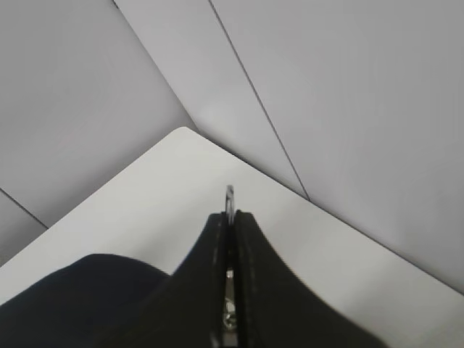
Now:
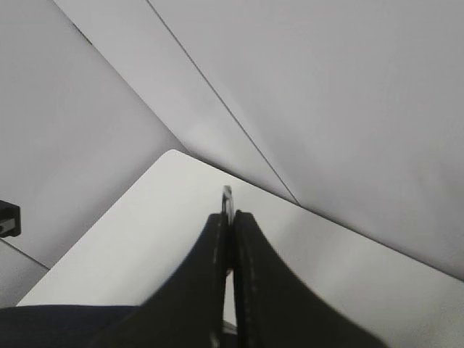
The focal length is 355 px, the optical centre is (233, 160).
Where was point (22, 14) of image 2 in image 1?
out of view
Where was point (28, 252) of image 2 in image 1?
[28, 208]
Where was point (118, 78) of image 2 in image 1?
[139, 47]
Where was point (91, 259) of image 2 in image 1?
[91, 223]
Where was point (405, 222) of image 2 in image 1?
[417, 228]
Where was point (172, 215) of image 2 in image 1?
[177, 191]
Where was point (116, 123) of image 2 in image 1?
[131, 92]
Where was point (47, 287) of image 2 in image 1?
[43, 244]
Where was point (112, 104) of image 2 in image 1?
[130, 72]
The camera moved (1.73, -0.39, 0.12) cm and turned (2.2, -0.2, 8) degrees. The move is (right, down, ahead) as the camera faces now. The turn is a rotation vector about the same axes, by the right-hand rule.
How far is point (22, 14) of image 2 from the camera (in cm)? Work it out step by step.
Match in image 1: out of view, so can't triangulate
Depth ≈ 57.4 cm
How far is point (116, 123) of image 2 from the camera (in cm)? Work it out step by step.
Match in image 1: (131, 92)
Lens distortion: small
With the camera's turn undone = (131, 92) rotated by (-2.2, 0.2, -8) degrees = (125, 121)
Disparity in x = 125 - 116 = 9 px, too small to triangulate
Depth ≈ 69.6 cm
